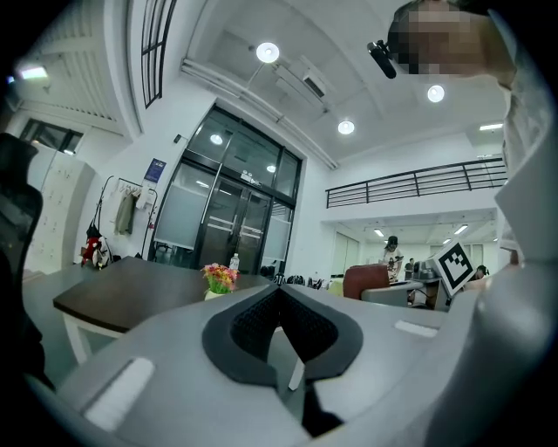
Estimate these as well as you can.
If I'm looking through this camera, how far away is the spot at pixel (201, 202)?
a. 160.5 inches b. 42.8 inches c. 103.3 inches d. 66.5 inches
c
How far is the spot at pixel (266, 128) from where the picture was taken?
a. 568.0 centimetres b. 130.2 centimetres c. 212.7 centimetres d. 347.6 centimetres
d
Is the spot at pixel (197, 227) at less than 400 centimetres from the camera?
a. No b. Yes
b
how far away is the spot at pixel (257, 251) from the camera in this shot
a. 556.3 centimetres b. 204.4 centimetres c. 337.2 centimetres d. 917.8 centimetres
c
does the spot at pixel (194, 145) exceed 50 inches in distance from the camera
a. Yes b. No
a
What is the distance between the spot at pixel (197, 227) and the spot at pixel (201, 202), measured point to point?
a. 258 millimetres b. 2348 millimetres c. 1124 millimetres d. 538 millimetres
d
